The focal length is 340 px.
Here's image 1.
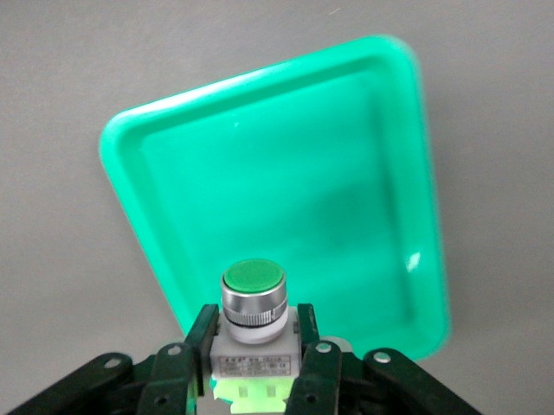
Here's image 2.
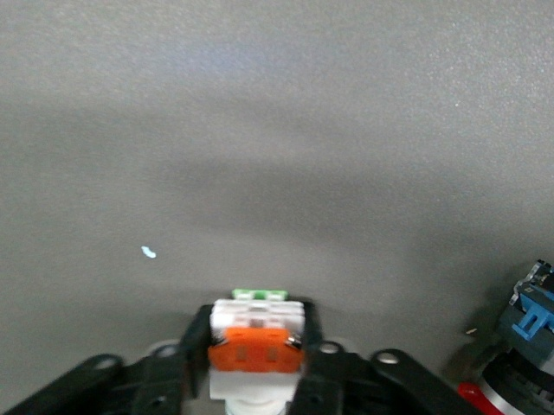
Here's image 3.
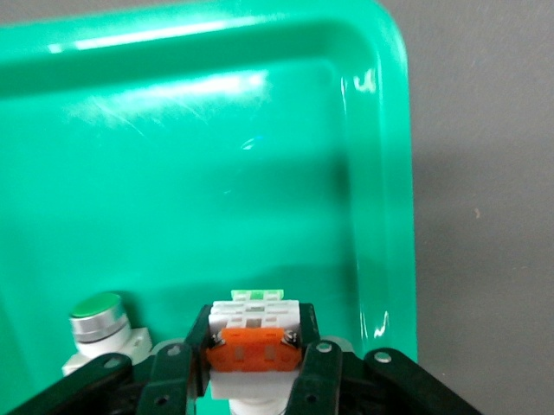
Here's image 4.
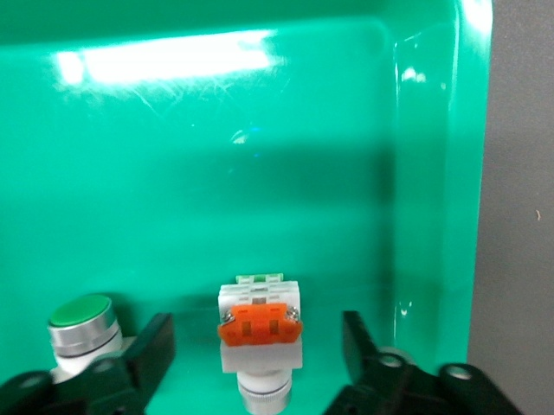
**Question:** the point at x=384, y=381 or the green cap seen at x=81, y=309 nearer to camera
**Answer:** the point at x=384, y=381

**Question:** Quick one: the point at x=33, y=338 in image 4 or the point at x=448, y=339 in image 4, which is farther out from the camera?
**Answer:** the point at x=33, y=338 in image 4

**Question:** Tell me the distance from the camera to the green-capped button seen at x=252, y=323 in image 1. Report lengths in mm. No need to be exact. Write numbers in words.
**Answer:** one hundred thirty millimetres

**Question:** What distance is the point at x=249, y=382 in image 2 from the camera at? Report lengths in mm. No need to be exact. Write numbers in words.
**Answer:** one hundred thirty millimetres

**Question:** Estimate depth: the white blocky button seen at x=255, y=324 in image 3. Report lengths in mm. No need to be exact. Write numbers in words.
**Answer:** one hundred thirty-one millimetres

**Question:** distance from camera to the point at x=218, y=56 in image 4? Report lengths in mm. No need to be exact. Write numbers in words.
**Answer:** one hundred forty millimetres

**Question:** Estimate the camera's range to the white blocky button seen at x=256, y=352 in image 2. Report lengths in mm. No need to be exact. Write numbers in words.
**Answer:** one hundred twenty-five millimetres

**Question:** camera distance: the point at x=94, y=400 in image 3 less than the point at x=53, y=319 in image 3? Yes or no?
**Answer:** yes

